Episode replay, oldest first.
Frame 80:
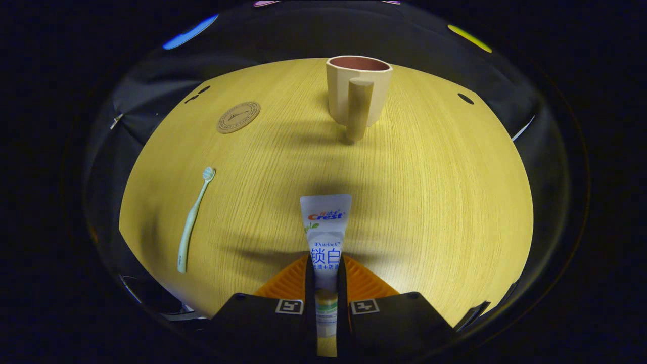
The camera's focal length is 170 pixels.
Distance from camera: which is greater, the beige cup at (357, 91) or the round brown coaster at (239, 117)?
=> the round brown coaster
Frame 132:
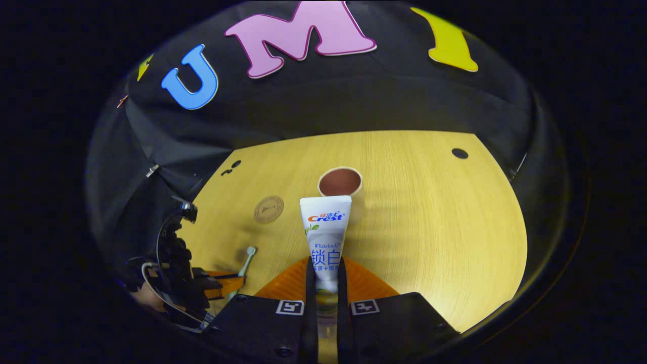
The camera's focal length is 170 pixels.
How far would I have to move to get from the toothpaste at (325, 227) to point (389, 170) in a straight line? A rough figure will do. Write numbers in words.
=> thirty-two centimetres
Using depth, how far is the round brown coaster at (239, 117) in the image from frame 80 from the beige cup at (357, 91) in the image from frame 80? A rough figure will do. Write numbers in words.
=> twenty-four centimetres
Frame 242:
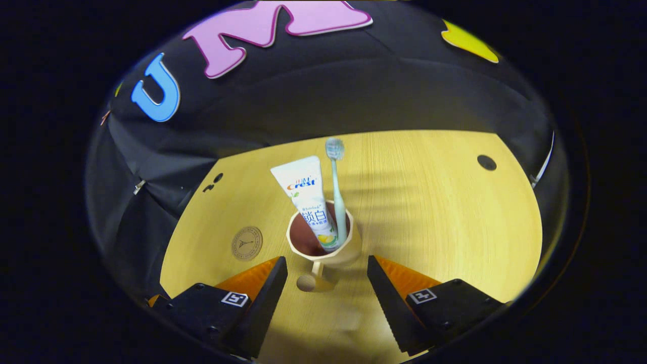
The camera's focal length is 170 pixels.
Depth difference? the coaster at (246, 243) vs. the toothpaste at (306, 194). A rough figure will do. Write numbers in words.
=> fourteen centimetres
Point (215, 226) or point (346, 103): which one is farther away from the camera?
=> point (215, 226)
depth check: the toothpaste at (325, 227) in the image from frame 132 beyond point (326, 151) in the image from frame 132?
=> no
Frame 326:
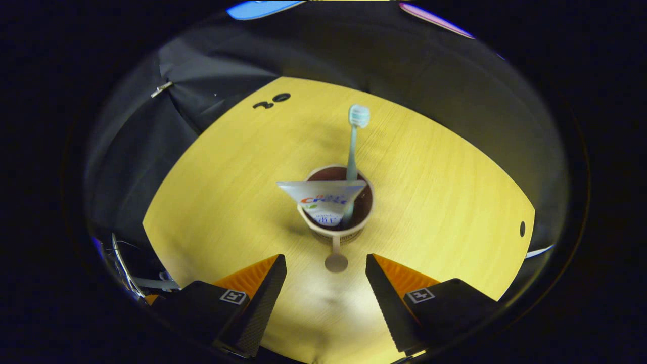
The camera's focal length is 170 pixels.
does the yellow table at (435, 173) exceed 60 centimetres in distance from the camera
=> no
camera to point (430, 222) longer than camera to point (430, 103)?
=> no
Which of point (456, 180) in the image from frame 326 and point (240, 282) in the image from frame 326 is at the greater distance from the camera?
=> point (456, 180) in the image from frame 326
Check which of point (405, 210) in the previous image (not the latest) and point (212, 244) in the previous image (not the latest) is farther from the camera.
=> point (212, 244) in the previous image (not the latest)
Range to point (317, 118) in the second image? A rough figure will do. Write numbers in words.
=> fifty-one centimetres
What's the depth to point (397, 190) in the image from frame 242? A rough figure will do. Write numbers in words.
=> twenty-eight centimetres
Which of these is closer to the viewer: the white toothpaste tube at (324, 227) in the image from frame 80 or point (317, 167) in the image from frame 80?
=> the white toothpaste tube at (324, 227) in the image from frame 80
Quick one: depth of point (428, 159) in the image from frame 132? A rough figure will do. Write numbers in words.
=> thirty-seven centimetres
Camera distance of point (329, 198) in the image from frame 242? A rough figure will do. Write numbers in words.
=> thirty-two centimetres
